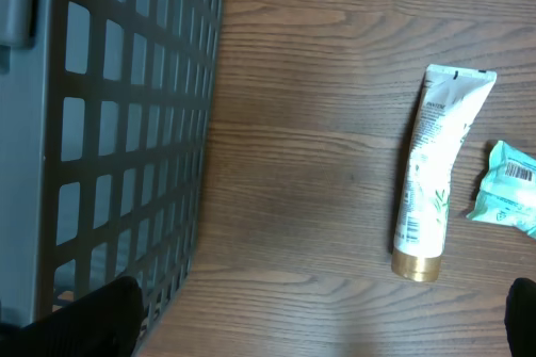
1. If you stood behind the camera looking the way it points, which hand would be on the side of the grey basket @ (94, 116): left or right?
left
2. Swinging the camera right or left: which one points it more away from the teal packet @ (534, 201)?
left
